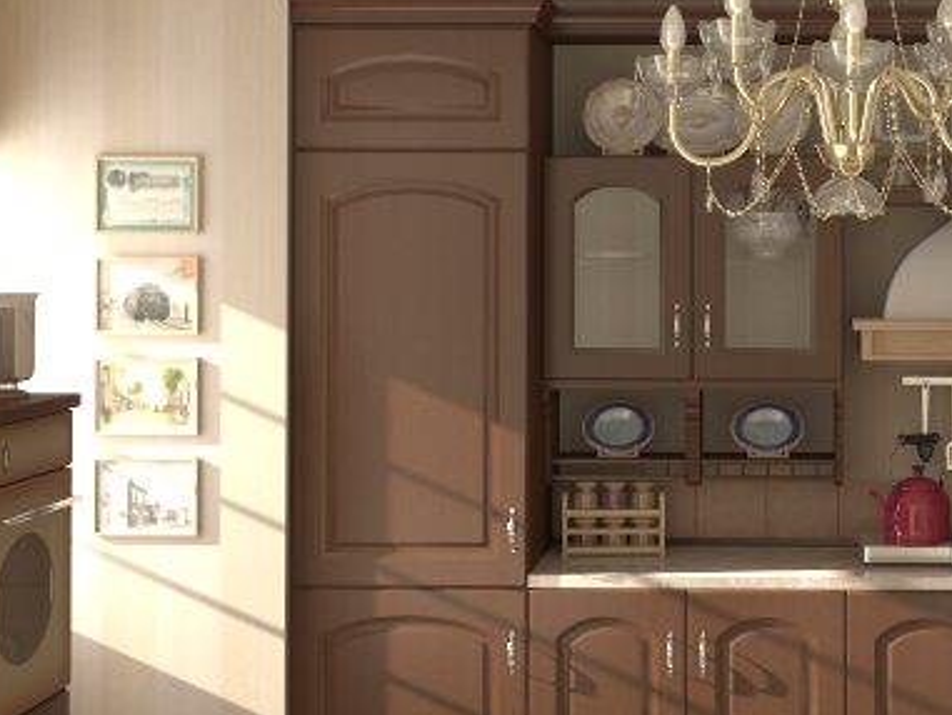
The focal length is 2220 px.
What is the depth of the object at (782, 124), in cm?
604.5
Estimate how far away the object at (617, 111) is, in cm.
605.4
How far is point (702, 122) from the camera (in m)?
6.069
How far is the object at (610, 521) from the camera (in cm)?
605.7
